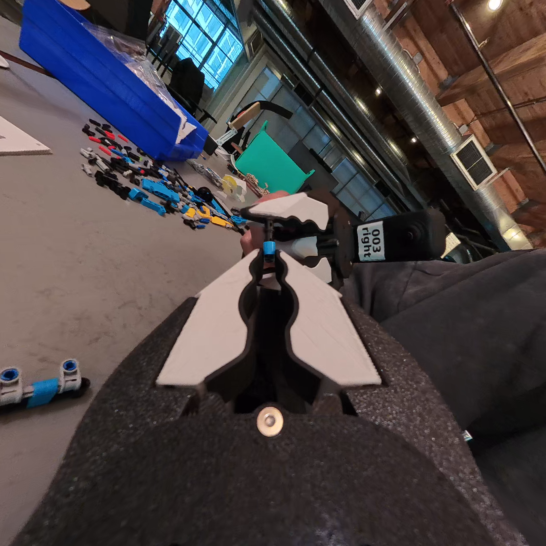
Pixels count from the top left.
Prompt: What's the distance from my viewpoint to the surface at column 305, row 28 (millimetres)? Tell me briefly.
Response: Around 4017 mm.

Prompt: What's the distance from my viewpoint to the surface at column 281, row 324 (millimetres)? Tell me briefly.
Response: I'd say 311 mm.

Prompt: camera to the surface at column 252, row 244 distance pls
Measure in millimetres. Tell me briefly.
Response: That's 251 mm.

